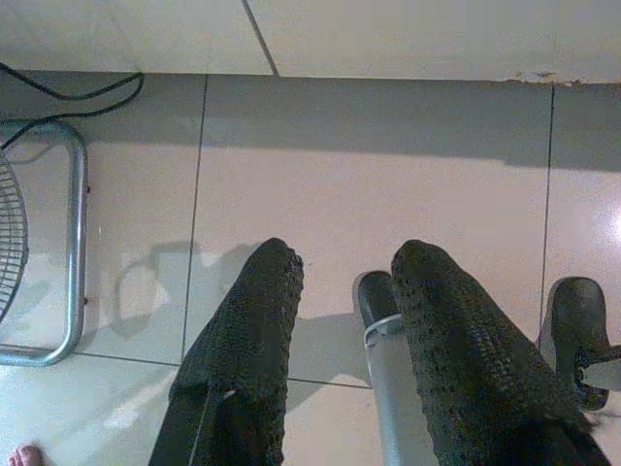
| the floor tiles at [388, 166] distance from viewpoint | 66 cm |
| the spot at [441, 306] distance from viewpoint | 7 cm |
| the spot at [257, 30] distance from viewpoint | 50 cm |
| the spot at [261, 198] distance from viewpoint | 68 cm |
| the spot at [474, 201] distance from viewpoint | 64 cm |
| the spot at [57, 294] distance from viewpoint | 72 cm |
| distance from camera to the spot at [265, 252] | 9 cm |
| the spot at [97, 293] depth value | 71 cm |
